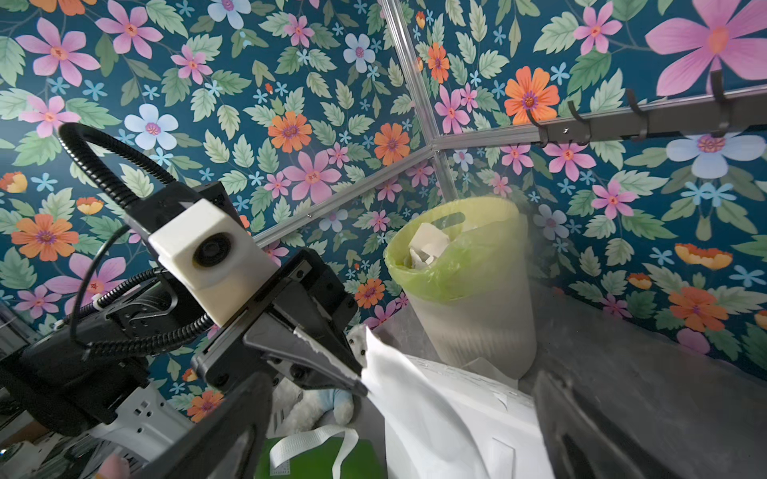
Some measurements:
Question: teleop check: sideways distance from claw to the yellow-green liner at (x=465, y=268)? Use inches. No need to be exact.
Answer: Right by 4 inches.

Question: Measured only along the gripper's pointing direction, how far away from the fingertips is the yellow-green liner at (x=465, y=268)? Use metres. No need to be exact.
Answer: 0.27 metres.

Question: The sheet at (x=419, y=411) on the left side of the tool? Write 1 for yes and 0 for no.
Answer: 0

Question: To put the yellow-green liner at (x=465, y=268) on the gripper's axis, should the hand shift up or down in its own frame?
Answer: Down.

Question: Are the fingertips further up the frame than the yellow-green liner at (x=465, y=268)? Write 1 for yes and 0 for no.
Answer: 0.

